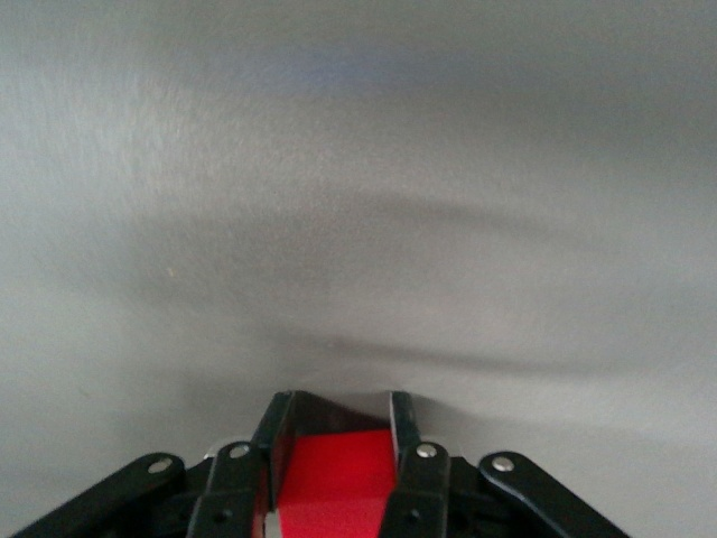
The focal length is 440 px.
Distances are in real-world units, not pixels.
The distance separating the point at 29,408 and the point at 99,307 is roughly 0.05 meters.
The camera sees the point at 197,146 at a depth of 0.14 meters.
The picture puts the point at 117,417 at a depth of 0.16 meters.
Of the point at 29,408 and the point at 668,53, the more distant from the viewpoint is the point at 29,408.
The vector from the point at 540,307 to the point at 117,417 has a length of 0.16 meters.
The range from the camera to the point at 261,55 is 0.13 meters.
